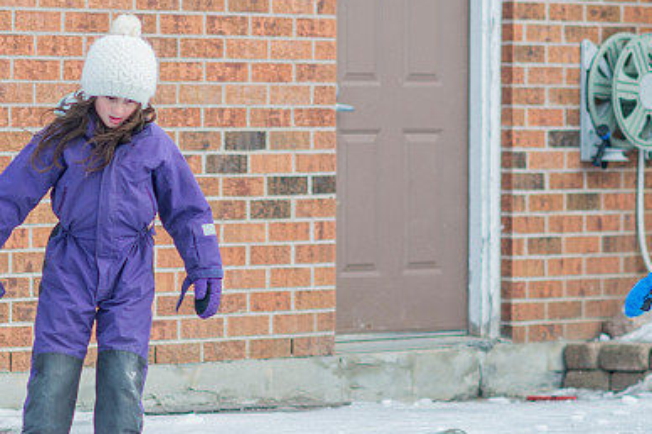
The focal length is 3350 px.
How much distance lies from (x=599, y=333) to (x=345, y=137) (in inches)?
78.6

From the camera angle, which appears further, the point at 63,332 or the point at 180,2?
the point at 180,2

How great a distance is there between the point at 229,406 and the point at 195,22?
1.74 metres

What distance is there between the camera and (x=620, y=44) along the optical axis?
1721 cm

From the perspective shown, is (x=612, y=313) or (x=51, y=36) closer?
(x=51, y=36)

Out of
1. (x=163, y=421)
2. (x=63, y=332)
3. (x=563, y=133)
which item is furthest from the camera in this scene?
(x=563, y=133)

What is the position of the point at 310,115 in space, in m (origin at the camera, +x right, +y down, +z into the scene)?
(-0.07, -0.47, 15.65)

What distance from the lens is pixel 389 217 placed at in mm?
16543

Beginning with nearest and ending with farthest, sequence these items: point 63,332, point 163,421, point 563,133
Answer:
point 63,332
point 163,421
point 563,133

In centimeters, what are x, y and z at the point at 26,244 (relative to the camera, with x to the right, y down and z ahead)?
(-130, 12, 1453)

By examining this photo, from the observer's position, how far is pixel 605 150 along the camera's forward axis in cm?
1715

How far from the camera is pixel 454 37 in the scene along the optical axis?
16.9 metres

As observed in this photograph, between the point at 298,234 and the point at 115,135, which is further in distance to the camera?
the point at 298,234

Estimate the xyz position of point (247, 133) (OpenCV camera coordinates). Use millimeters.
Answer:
(-358, -381, 15372)

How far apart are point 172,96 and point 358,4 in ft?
5.40

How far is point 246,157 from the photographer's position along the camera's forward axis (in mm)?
15361

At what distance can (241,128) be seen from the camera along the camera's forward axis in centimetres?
1534

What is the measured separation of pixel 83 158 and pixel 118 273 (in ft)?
1.26

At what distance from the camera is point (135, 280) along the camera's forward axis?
10.9m

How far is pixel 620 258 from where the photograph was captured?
689 inches

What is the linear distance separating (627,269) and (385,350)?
72.1 inches

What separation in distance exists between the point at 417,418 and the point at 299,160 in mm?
1472

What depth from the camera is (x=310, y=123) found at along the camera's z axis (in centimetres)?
1565
